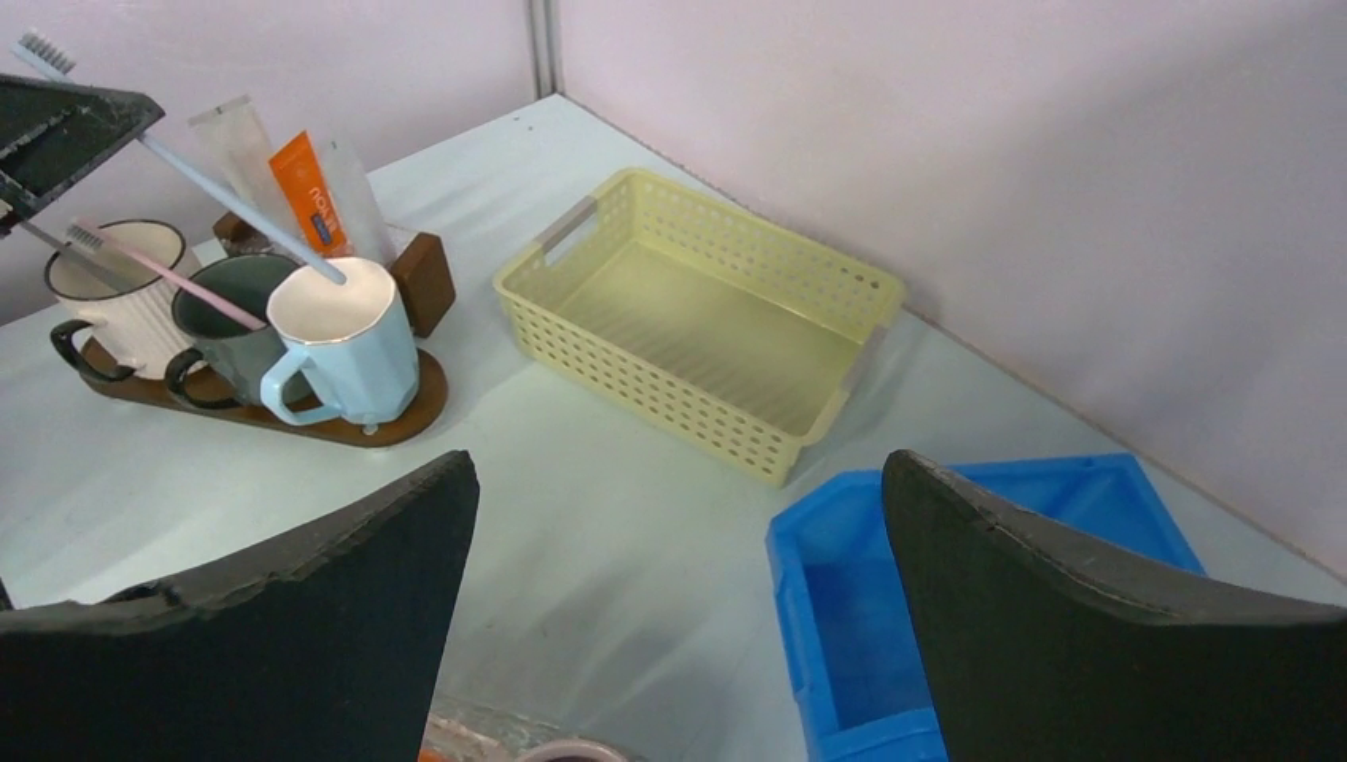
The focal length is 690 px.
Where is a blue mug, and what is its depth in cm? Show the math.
Pixel: (343, 326)
Endpoints: (337, 417), (350, 257)
Apparent size = √((350 - 337)² + (417 - 257)²) = 161 px
Physical size ≈ 11.5 cm
Distance from the camera = focal length · physical size / apparent size = 690 · 11.5 / 161 = 49.3 cm
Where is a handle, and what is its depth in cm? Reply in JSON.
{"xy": [62, 334], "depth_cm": 46.4}
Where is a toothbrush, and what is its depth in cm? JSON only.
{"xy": [35, 48], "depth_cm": 32.3}
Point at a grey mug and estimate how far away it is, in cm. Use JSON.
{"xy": [240, 353], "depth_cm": 47.6}
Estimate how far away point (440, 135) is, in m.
0.878
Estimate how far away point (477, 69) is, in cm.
86.0
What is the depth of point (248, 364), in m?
0.486
